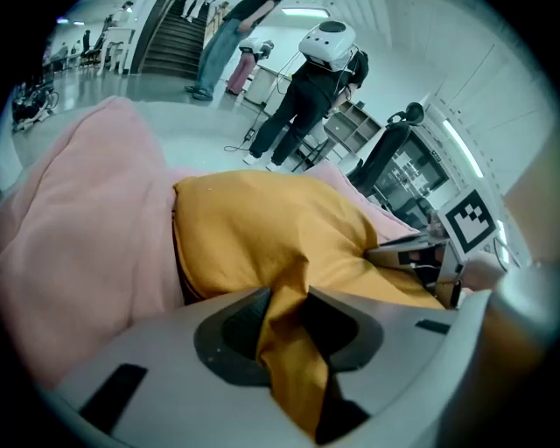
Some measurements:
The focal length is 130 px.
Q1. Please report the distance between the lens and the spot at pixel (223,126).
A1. 115.5 cm

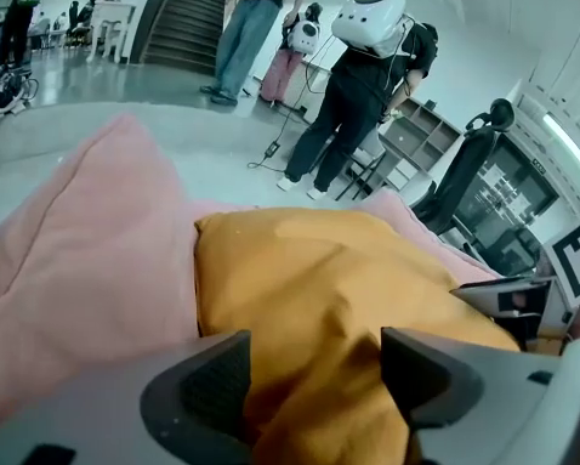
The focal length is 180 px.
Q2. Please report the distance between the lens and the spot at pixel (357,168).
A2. 222.2 cm

